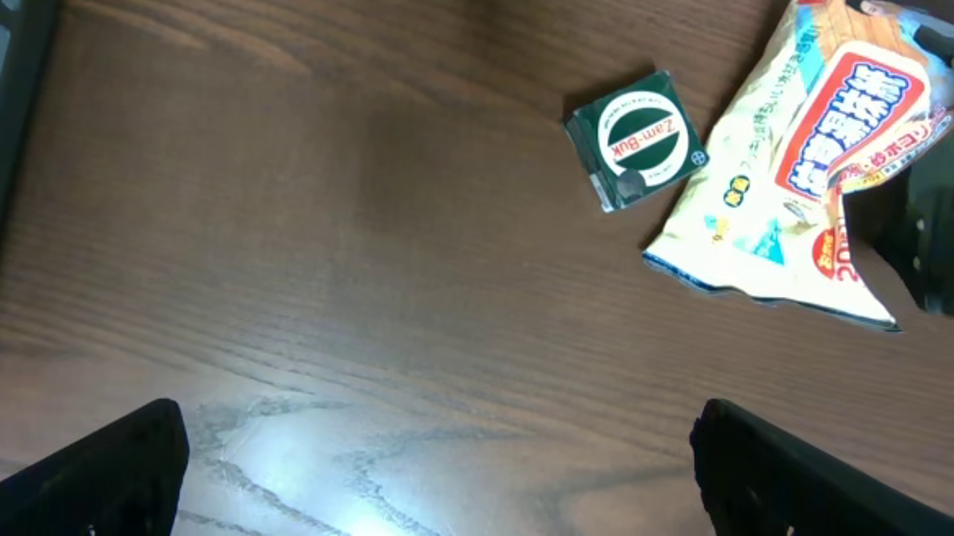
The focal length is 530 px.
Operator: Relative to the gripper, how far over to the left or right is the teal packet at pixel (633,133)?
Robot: Right by 11.4 cm
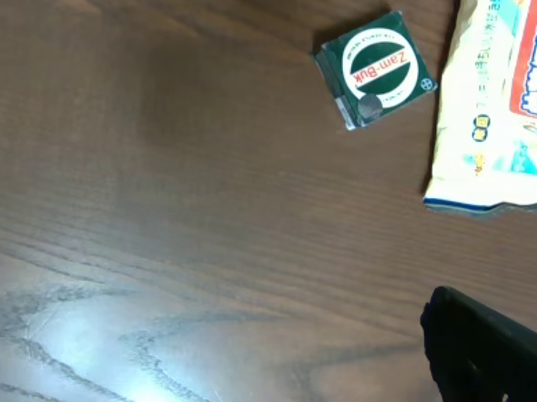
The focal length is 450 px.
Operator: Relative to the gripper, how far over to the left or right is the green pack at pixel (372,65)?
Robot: Right by 11.4 cm
